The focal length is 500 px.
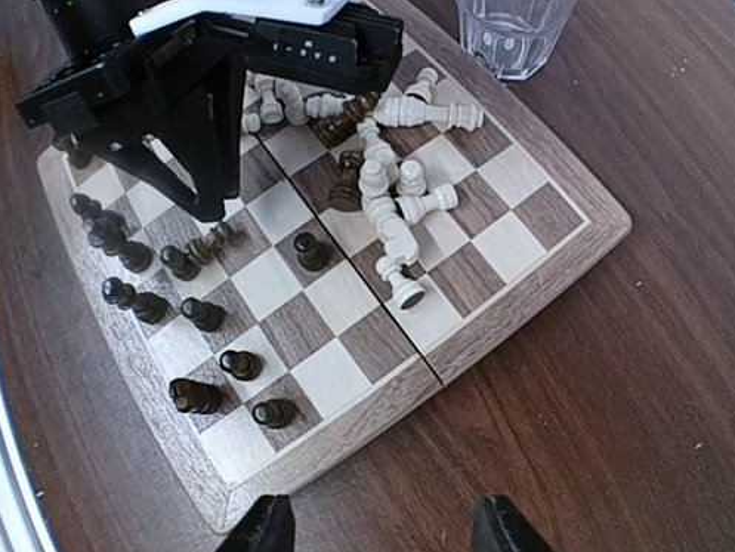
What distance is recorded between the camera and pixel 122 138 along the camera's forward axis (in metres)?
0.18

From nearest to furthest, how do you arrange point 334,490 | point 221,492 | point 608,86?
point 221,492
point 334,490
point 608,86

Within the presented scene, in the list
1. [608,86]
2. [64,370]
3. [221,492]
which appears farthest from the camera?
[608,86]

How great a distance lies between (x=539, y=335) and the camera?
0.890 feet

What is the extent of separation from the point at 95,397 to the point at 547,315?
11.00 inches

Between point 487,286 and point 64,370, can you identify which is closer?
point 487,286

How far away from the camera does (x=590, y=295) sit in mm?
275

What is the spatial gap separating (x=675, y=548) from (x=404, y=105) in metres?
0.31

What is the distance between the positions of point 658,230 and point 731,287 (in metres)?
0.07

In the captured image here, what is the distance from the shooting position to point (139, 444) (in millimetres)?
270

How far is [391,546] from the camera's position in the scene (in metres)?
0.24

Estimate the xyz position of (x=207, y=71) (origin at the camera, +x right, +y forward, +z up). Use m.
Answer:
(-0.063, 0.180, 0.080)

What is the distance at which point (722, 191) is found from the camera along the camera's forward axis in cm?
28.5

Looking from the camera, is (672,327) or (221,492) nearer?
(221,492)

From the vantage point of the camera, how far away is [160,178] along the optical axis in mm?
212

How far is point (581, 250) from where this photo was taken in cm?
25.7

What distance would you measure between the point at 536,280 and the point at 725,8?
353 millimetres

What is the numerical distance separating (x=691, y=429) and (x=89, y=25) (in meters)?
0.36

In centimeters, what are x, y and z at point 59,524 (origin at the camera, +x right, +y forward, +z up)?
(-19.9, 25.7, -16.3)

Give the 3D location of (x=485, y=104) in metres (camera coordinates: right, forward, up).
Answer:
(0.072, 0.287, 0.104)

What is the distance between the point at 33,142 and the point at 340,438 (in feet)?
1.11

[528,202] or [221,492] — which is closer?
[221,492]

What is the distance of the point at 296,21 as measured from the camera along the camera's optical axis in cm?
14.7
